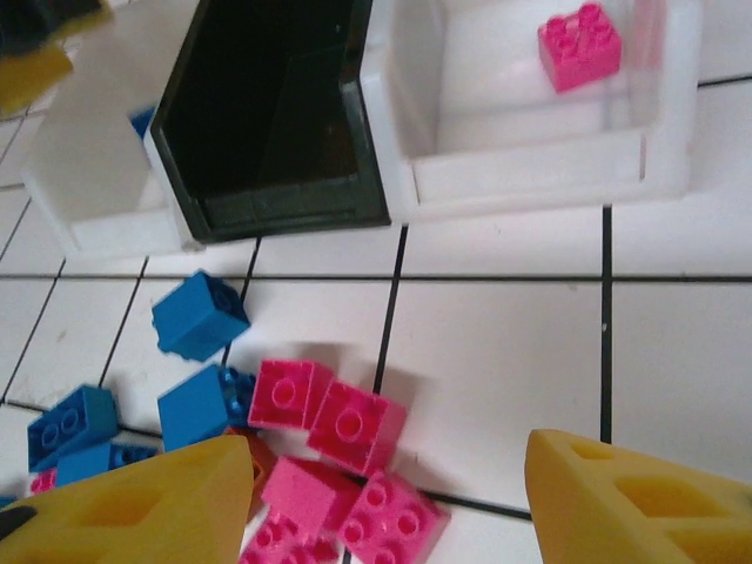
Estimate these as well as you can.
To point the jaws dead-on at the black bin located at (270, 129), how much should they move horizontally and vertically in the gripper frame in centimeters? A rough figure will do. Tell me briefly.
=> Roughly 8 centimetres left and 3 centimetres up.
Looking at the image, how far left or right of the fingertips is the blue brick in centimeters? A rough figure will do. Tell me briefly.
=> Looks like 10 centimetres left.
